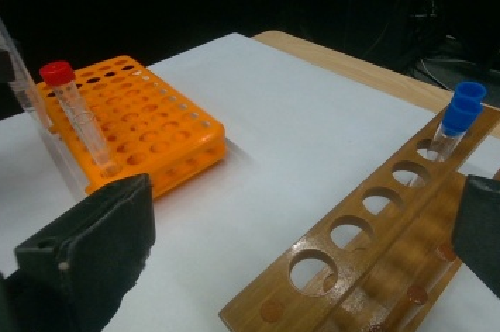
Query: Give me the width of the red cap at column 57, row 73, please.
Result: 0.022 metres
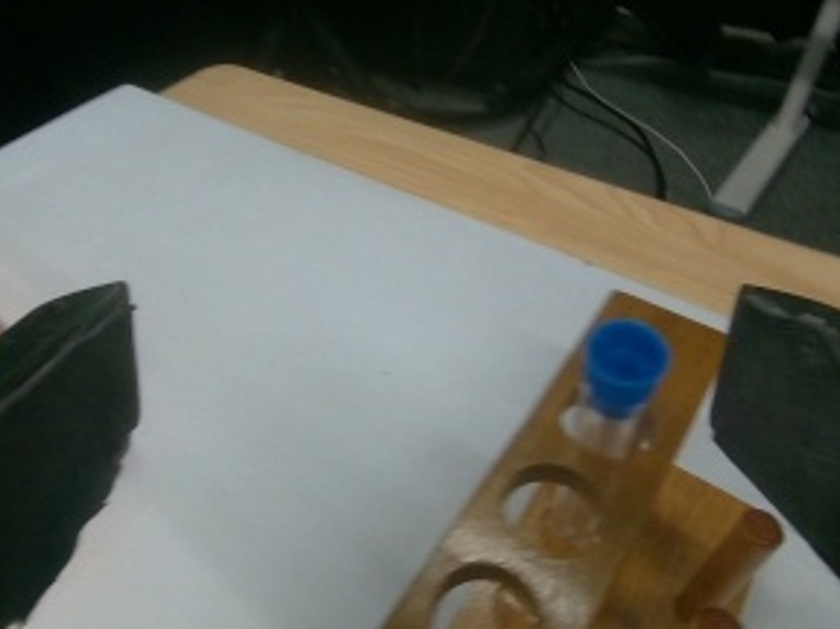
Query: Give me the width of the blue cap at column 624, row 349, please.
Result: 0.016 metres
